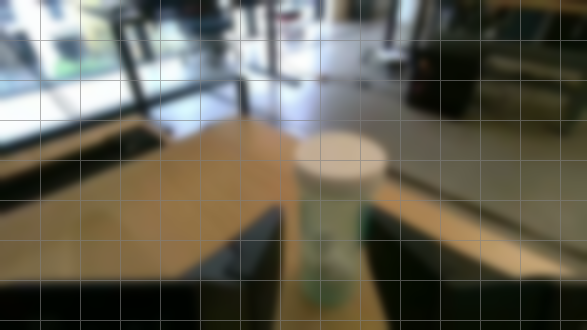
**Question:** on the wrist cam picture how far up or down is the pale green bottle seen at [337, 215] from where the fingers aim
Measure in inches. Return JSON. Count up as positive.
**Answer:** {"up_in": 0.5}

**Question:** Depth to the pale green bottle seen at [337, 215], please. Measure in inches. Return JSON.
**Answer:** {"value_in": 3.3}

